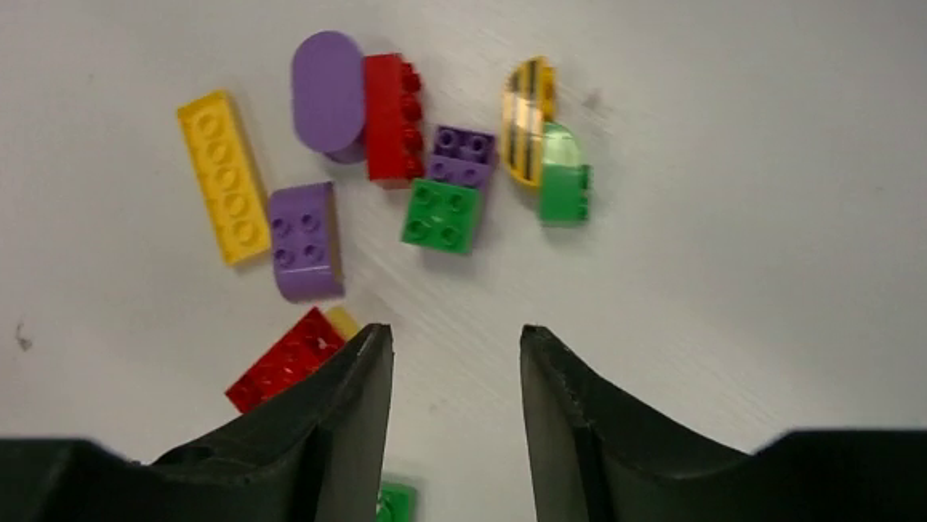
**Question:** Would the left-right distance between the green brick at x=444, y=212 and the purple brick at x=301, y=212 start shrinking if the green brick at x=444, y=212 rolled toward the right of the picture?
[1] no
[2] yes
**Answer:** [1]

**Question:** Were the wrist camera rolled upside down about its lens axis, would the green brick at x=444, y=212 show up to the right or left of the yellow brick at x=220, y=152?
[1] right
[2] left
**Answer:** [2]

